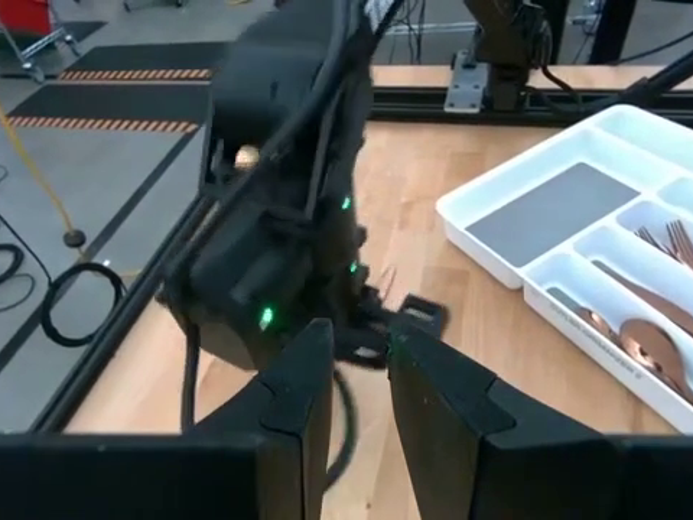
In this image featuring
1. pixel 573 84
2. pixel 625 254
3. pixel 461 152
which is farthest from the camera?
pixel 573 84

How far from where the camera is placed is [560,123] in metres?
0.67

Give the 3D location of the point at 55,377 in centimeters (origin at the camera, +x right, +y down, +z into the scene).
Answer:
(-95.8, 38.7, 147.1)

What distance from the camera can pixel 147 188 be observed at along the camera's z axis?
6.890 feet

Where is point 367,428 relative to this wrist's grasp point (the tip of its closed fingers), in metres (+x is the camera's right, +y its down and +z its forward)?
(0.014, 0.127, 0.298)

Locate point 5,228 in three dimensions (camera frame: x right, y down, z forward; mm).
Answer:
(-1565, -143, 2037)

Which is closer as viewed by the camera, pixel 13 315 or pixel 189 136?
pixel 13 315

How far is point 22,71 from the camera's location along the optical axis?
313.8 cm

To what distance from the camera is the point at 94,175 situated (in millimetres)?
2235

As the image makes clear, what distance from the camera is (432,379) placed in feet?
0.25

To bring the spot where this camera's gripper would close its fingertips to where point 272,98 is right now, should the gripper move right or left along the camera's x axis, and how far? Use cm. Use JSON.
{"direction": "left", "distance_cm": 3.9}

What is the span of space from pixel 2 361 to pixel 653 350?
1868mm

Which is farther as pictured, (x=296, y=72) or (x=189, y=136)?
(x=189, y=136)

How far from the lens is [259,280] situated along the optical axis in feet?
0.73

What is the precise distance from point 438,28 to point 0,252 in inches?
95.47

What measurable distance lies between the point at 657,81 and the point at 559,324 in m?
0.40

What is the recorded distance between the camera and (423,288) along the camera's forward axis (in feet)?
1.66

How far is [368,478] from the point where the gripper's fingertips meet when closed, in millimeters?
311

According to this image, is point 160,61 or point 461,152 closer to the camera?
point 461,152

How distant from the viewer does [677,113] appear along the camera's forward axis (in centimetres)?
65.5

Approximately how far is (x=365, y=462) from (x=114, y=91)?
3089 mm

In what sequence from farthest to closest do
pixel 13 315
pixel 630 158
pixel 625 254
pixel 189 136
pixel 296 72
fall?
pixel 189 136 → pixel 13 315 → pixel 630 158 → pixel 625 254 → pixel 296 72

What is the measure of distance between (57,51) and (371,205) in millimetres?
3664

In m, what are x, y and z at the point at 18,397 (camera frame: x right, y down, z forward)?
(-1.063, 0.446, 1.434)

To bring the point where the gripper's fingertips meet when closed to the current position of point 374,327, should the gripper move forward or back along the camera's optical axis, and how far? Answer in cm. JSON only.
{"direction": "forward", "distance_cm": 21.8}

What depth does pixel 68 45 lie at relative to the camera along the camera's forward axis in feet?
10.87

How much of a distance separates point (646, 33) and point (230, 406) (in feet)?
6.38
